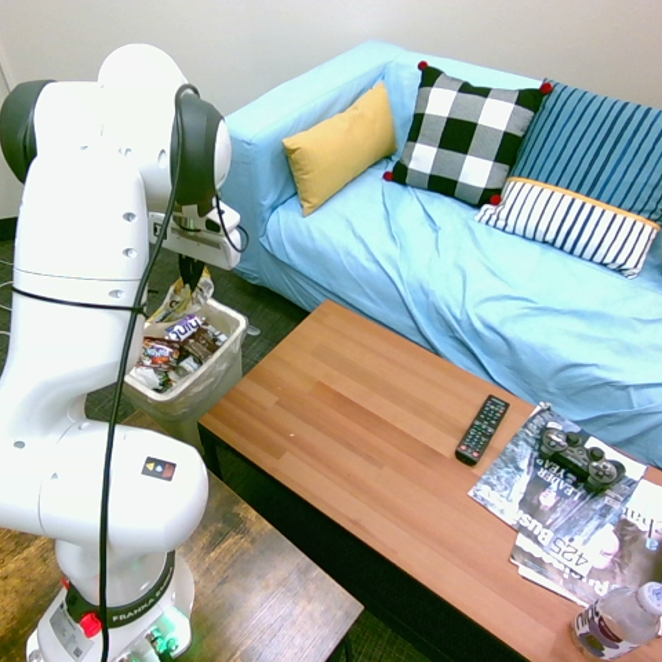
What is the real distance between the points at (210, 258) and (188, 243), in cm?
5.4
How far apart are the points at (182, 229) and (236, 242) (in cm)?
10.7
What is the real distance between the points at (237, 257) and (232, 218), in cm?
7.9
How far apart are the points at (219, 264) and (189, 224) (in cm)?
10.1
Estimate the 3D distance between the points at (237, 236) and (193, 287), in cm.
16.5
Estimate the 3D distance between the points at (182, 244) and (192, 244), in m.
0.023
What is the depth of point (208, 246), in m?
1.051
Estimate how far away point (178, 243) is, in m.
1.078
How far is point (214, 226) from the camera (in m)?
1.003
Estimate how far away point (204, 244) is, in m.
1.053
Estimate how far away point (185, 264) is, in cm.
110.9
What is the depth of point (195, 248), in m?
1.068
